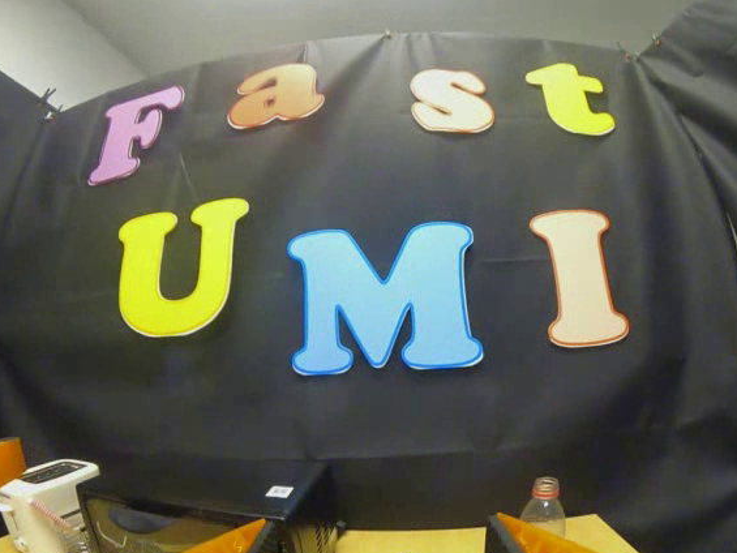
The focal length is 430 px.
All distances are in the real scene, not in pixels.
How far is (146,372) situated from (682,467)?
108.0 centimetres

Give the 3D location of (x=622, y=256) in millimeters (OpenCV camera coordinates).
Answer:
(475, -65, 689)

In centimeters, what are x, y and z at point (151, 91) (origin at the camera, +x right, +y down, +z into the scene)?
(-60.6, -63.8, 98.1)

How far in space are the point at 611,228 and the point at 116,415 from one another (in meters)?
1.081

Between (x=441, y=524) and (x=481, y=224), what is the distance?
61.3cm

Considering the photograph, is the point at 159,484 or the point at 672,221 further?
the point at 672,221

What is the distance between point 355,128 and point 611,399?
0.772 metres

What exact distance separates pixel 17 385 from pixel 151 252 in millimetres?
566

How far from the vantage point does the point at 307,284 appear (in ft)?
2.421

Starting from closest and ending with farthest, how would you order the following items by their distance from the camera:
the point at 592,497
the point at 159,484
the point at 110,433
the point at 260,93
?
the point at 159,484
the point at 592,497
the point at 110,433
the point at 260,93

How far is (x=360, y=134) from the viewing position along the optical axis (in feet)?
2.717

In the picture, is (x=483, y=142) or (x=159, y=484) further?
(x=483, y=142)

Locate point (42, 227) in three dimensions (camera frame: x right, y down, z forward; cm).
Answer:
(-87.7, -20.7, 88.3)

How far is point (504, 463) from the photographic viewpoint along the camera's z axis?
61.6cm

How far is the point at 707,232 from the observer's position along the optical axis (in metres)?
0.654

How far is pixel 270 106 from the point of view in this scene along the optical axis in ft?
2.940

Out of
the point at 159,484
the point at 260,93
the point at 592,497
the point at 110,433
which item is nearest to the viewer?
the point at 159,484

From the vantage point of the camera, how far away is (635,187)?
72.4cm

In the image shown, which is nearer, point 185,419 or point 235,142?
point 185,419

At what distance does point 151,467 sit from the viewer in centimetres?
51.8

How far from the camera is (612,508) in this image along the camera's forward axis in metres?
0.562

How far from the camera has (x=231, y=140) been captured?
868 millimetres

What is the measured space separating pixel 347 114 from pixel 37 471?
1.024 metres
